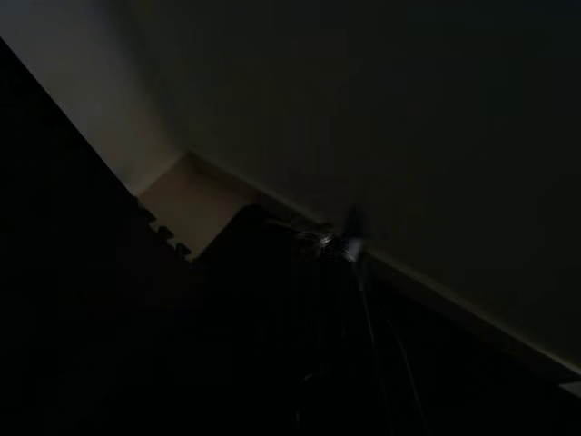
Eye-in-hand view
need distance the keys near <325, 241> to the point at <354, 271>
Answer in cm.
1.6 centimetres

Need depth of the point at <163, 77> from the camera. Answer in cm.
82.0 centimetres

delta depth the point at <233, 161> vs the keys near <325, 241> in cm?
79.8 centimetres

How far from the point at <300, 238> is the point at <268, 217> in cm?
80.6 centimetres

What's the range from the camera to the point at <300, 238> in cm?
9.7 centimetres

Out of the point at <268, 217> and the point at <354, 271>, which one is the farther away?
the point at <268, 217>

From the camera's point of view, which is nearer: the point at <238, 186> or the point at <123, 74>?
the point at <123, 74>

